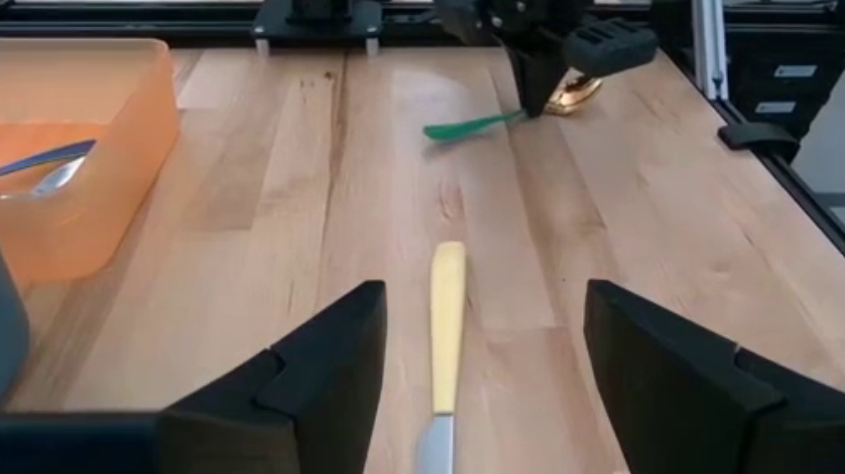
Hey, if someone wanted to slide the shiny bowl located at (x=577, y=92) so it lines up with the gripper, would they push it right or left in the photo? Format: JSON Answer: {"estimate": "left"}
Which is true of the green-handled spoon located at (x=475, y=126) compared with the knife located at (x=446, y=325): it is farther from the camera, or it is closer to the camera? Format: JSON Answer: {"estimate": "farther"}
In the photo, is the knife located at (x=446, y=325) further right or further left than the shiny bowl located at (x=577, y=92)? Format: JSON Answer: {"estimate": "left"}
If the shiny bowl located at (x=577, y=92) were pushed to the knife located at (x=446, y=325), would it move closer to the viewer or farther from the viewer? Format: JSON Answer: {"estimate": "closer"}
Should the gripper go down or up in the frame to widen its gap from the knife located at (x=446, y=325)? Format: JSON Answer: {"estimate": "up"}
